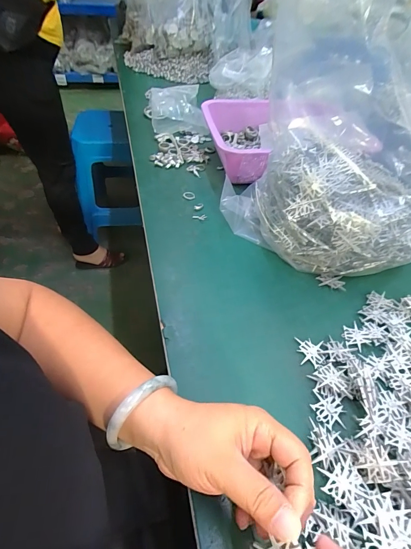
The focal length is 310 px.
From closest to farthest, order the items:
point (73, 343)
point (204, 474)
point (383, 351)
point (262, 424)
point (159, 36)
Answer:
point (204, 474) < point (262, 424) < point (73, 343) < point (383, 351) < point (159, 36)

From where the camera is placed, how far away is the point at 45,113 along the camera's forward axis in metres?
0.891

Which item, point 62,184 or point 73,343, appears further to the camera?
point 62,184

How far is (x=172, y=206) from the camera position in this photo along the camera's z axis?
1.745ft

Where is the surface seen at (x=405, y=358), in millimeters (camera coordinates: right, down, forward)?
(226, 94, 353)

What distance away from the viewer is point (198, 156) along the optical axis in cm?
63.6

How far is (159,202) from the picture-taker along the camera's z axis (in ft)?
1.776

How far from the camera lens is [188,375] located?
0.334 metres

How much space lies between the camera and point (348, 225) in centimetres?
37.7

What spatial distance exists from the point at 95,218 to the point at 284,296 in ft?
3.834

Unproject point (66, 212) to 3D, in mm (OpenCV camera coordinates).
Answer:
(-528, -235, 1187)

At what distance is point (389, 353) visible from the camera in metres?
0.357

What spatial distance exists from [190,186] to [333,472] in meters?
0.464

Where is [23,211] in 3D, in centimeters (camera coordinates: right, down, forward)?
(-90.7, -31.5, 156.4)

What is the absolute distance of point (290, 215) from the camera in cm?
39.5

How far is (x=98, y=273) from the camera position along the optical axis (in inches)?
53.98

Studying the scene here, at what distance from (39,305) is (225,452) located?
217 mm

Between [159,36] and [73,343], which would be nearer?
[73,343]

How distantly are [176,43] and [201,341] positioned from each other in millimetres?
941

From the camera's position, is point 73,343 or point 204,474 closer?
point 204,474

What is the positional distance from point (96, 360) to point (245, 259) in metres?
0.260

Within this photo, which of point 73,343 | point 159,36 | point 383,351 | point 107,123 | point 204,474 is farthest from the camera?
point 107,123

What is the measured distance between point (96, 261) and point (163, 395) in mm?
1206
